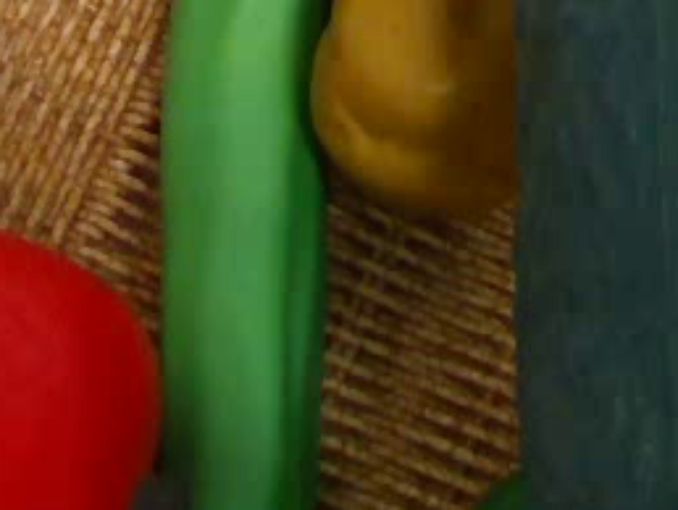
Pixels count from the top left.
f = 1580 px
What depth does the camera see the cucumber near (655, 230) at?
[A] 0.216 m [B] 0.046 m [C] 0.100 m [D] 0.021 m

A

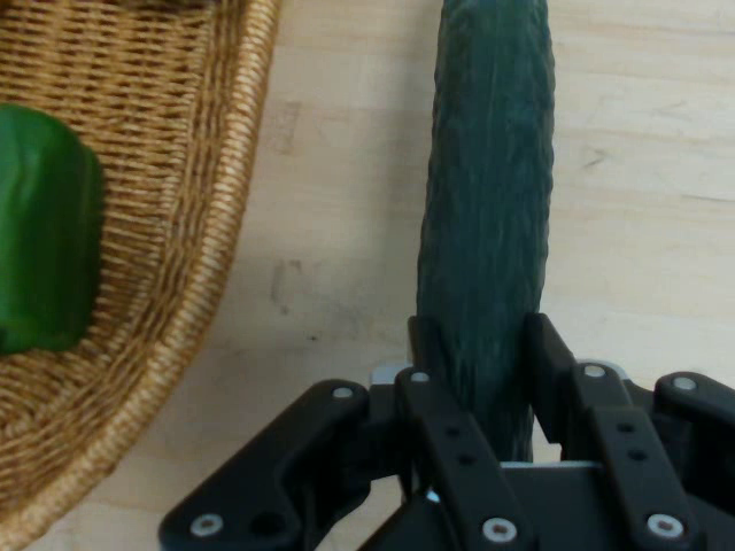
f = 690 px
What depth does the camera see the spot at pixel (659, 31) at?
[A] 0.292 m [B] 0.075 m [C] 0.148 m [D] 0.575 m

A

